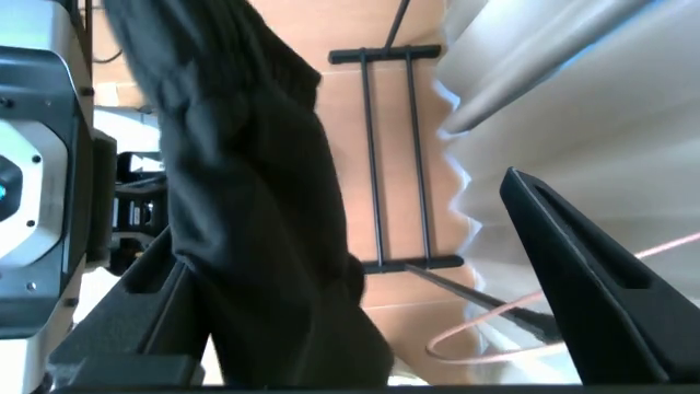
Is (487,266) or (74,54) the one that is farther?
(487,266)

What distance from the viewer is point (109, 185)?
0.464 m

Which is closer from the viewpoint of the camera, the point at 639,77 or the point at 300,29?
the point at 639,77

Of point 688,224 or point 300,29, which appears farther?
point 300,29

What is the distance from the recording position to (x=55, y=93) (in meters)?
0.355

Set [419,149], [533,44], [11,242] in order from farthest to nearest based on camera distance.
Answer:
[419,149] > [533,44] > [11,242]

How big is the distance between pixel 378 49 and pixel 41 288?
46.76 inches

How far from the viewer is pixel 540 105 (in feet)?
2.396

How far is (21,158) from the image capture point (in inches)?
13.07

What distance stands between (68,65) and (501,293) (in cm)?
110.9

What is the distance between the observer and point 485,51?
1.000 metres

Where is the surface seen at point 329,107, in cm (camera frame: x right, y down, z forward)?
(-6.7, -32.2, 124.7)

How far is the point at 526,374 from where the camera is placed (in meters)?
0.877

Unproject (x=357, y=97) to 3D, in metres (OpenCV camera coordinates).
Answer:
(0.031, -0.361, 1.261)

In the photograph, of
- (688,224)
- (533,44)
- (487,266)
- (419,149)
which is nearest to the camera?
(688,224)

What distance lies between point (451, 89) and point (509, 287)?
709 mm

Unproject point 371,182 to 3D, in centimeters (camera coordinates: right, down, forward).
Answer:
(8.0, -5.7, 123.5)

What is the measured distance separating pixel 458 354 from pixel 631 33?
103.4 centimetres

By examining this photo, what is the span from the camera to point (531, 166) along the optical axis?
2.787ft

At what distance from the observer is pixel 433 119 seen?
1287 millimetres

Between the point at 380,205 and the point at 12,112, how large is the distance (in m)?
0.995

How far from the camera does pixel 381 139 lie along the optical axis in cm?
125.5

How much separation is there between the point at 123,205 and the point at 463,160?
1012 mm
